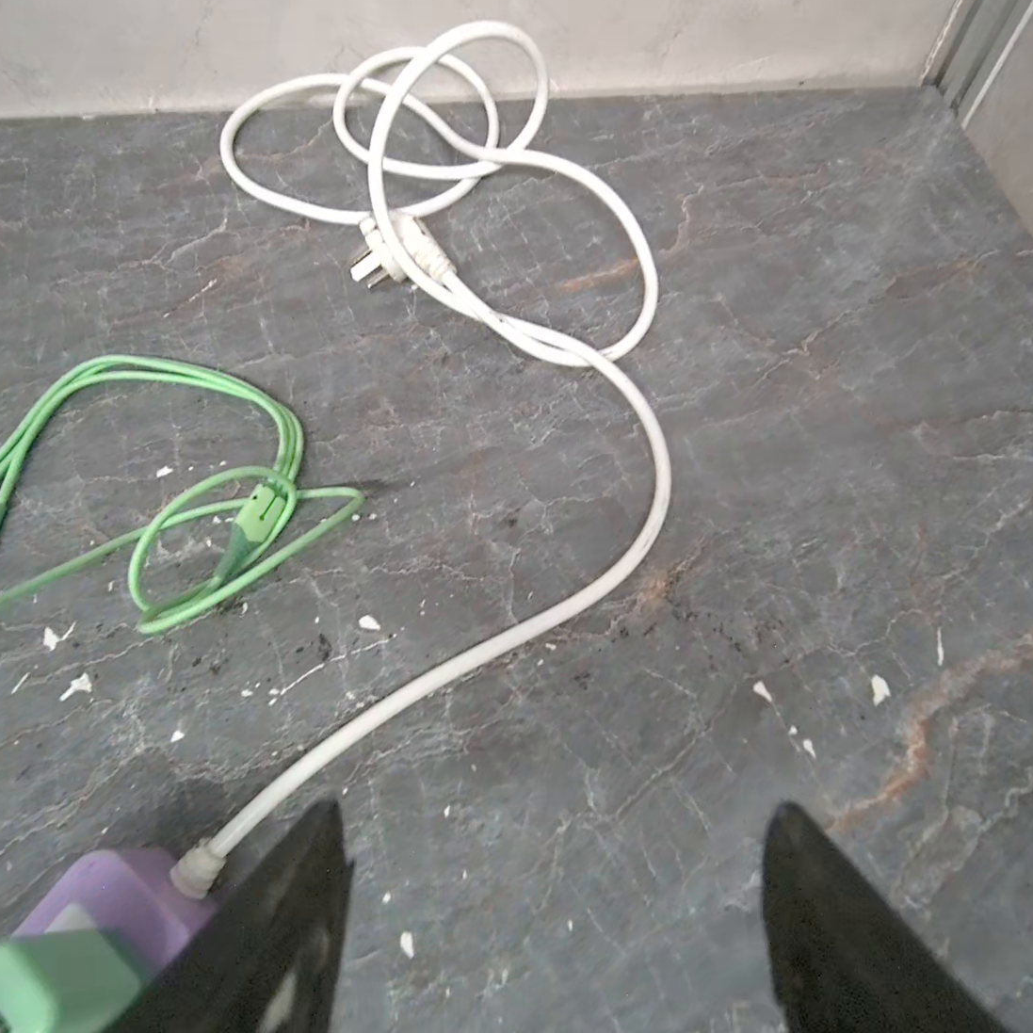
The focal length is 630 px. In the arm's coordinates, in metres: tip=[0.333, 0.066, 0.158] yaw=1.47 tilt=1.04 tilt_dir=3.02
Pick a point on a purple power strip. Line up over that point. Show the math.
Purple power strip: at (118, 894)
Where the gripper would land: (539, 872)
Offset right in the picture ≈ -0.127 m
Offset up in the picture ≈ -0.005 m
Picture right, in the arm's axes = (cos(yaw), sin(yaw)) = (cos(1.47), sin(1.47)) = (0.101, 0.995)
Picture up, in the arm's axes = (-sin(yaw), cos(yaw)) = (-0.995, 0.101)
Move = offset right × picture right + offset up × picture up = -0.127 × (0.101, 0.995) + (-0.005) × (-0.995, 0.101) = (-0.008, -0.127) m
Target = tip + move = (0.333, 0.066) + (-0.008, -0.127) = (0.325, -0.061) m
Length of the move = √((-0.008)² + (-0.127)²) = 0.127 m
Lined up before the move (within 0.02 m)? 0.127 ≥ 0.02, so no
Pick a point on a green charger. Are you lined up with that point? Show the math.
Green charger: at (48, 983)
Where the gripper would land: (539, 872)
Offset right in the picture ≈ -0.112 m
Offset up in the picture ≈ -0.021 m
Picture right, in the arm's axes = (cos(yaw), sin(yaw)) = (cos(1.47), sin(1.47)) = (0.101, 0.995)
Picture up, in the arm's axes = (-sin(yaw), cos(yaw)) = (-0.995, 0.101)
Move = offset right × picture right + offset up × picture up = -0.112 × (0.101, 0.995) + (-0.021) × (-0.995, 0.101) = (0.010, -0.114) m
Target = tip + move = (0.333, 0.066) + (0.010, -0.114) = (0.343, -0.048) m
Length of the move = √(0.010² + (-0.114)²) = 0.114 m
Lined up (within 0.02 m)? 0.114 ≥ 0.02, so no
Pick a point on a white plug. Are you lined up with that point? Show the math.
White plug: at (375, 266)
Where the gripper would land: (539, 872)
Offset right in the picture ≈ -0.088 m
Offset up in the picture ≈ 0.257 m
Picture right, in the arm's axes = (cos(yaw), sin(yaw)) = (cos(1.47), sin(1.47)) = (0.101, 0.995)
Picture up, in the arm's axes = (-sin(yaw), cos(yaw)) = (-0.995, 0.101)
Move = offset right × picture right + offset up × picture up = -0.088 × (0.101, 0.995) + 0.257 × (-0.995, 0.101) = (-0.265, -0.062) m
Target = tip + move = (0.333, 0.066) + (-0.265, -0.062) = (0.068, 0.004) m
Length of the move = √((-0.265)² + (-0.062)²) = 0.272 m
Lined up (within 0.02 m)? 0.272 ≥ 0.02, so no
